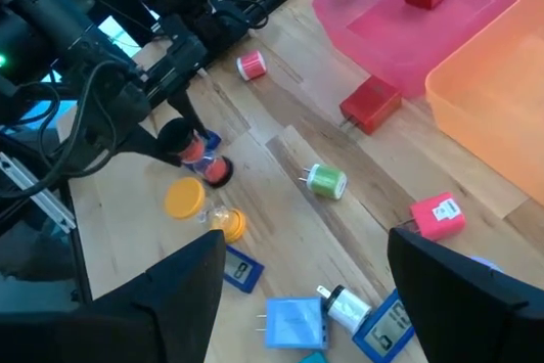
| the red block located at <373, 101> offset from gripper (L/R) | right by 9.5 centimeters |
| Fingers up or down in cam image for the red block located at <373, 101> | up |
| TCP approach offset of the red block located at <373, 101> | 29.2 centimeters |
